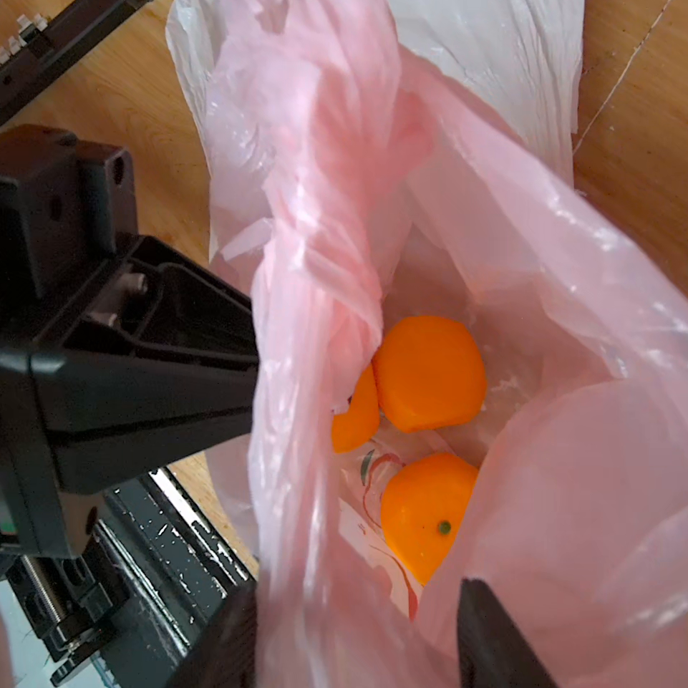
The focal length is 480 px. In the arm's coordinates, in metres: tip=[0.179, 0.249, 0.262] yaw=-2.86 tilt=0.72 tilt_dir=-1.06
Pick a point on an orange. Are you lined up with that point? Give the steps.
Orange: pixel (428, 490)
Going straight down, the gripper lands at: (427, 510)
Gap right in the image ≈ 0.001 m
Gap up in the image ≈ 0.010 m
Image right, in the arm's axes = (cos(yaw), sin(yaw)) = (cos(-2.86), sin(-2.86)) = (-0.961, -0.278)
Image up, in the arm's axes = (-sin(yaw), cos(yaw)) = (0.278, -0.961)
Move = gap right × image right + gap up × image up = 0.001 × (-0.961, -0.278) + 0.010 × (0.278, -0.961) = (0.002, -0.010) m
Goal = tip + move = (0.179, 0.249) + (0.002, -0.010) = (0.181, 0.239) m
Distance to move = √(0.002² + (-0.010)²) = 0.010 m
Lined up (within 0.02 m)? 0.010 < 0.02, so yes
